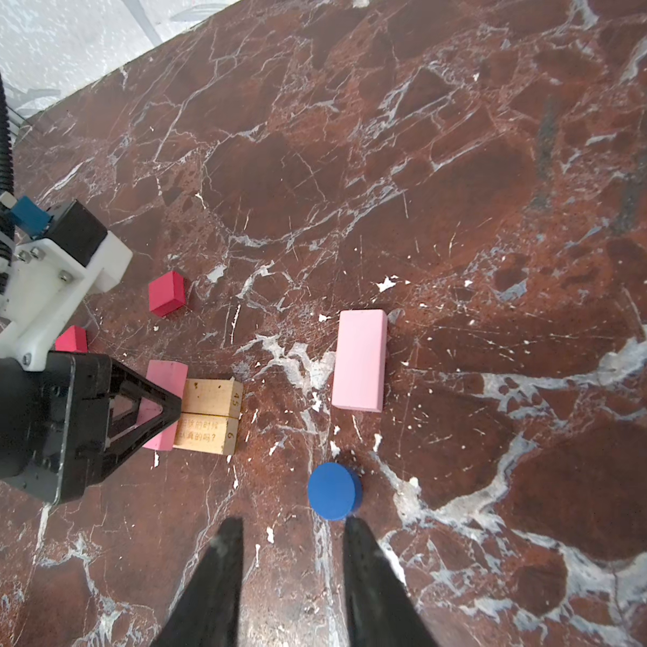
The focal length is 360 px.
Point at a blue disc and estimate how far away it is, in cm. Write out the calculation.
Pixel: (335, 490)
Edges: (308, 491), (361, 491)
Span in pixels = 361 − 308 = 53 px
True span ≈ 3.2 cm
Distance from the camera = focal length × true span / span in pixels = 360 × 3.2 / 53 = 21.7 cm
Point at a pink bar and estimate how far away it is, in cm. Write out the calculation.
Pixel: (364, 324)
Edges: (356, 409), (362, 310)
Span in pixels = √((362 − 356)² + (409 − 310)²) = 99 px
True span ≈ 6.1 cm
Distance from the camera = focal length × true span / span in pixels = 360 × 6.1 / 99 = 22.2 cm
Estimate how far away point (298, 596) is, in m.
0.220
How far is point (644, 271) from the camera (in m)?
0.192
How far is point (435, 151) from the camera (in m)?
0.271
